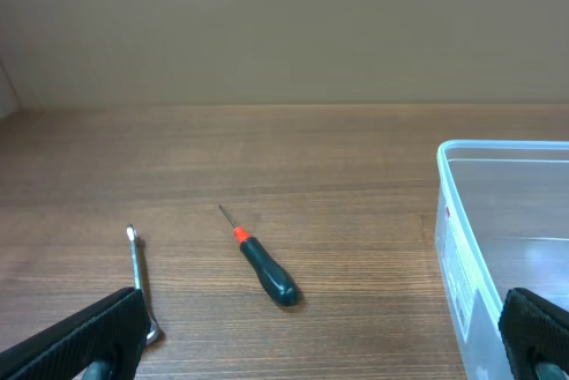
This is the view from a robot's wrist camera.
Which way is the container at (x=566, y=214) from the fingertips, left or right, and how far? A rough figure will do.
21 cm right
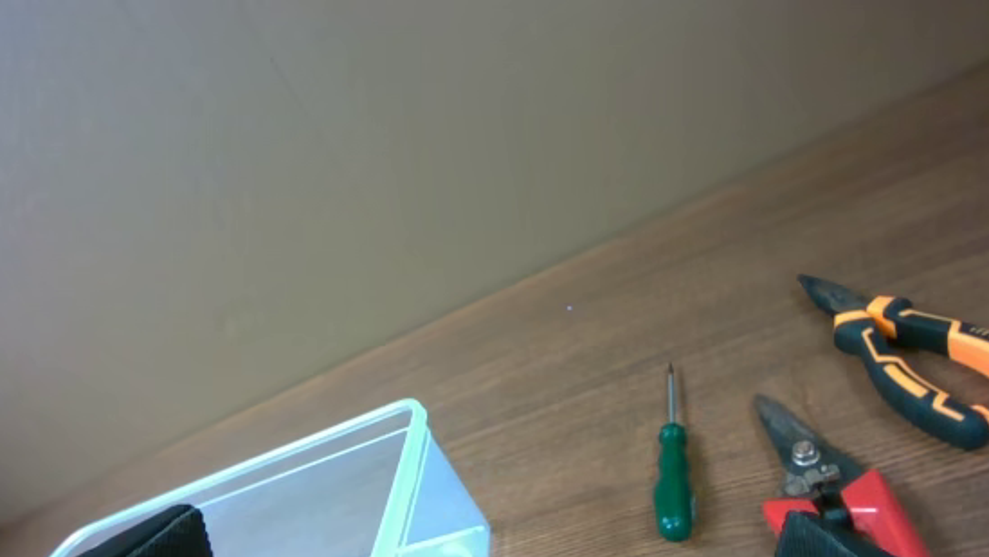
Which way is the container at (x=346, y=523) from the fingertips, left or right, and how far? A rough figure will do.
10 cm left
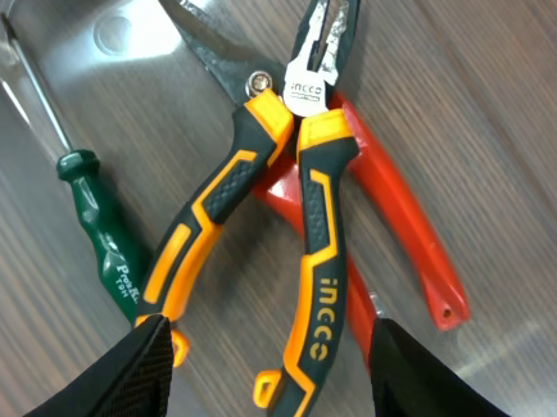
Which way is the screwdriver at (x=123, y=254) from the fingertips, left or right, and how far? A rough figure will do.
6 cm left
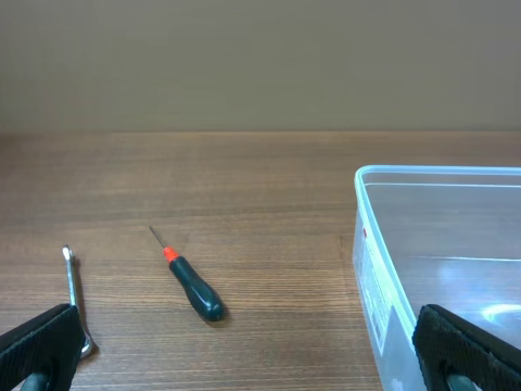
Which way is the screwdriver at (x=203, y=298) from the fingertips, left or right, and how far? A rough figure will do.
4 cm left
